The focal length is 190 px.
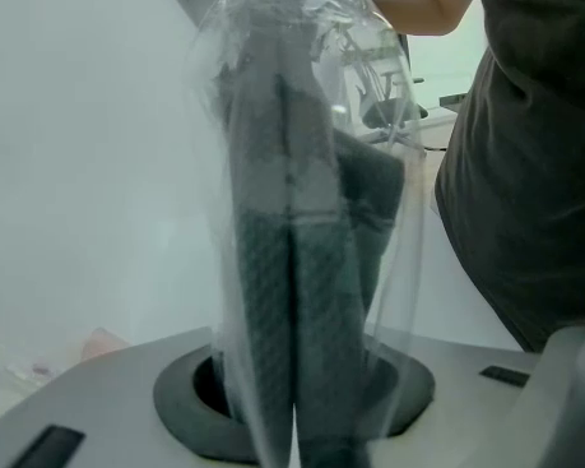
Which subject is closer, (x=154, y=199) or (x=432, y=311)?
(x=432, y=311)

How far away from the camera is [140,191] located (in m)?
0.415

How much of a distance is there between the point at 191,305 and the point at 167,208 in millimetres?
335

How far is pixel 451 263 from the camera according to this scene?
9.08 inches

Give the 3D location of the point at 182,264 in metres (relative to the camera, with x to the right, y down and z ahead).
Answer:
(-0.250, 0.072, 0.405)

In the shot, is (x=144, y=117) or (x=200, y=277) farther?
(x=144, y=117)

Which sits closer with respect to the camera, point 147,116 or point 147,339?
point 147,339

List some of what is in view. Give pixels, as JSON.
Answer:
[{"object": "clear plastic bag", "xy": [226, 217]}]

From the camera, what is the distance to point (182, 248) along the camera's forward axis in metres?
0.446

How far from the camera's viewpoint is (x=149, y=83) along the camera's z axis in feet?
1.573

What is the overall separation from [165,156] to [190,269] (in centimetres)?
41.9

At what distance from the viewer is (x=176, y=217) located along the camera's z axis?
1.785ft

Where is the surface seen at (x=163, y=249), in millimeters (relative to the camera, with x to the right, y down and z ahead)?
(-345, 44, 462)

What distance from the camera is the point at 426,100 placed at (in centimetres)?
169.8

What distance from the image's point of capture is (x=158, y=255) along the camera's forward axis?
436 millimetres

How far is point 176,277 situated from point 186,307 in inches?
3.68

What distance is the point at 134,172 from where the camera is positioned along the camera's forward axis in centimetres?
40.1

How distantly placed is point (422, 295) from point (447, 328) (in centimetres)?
5.3
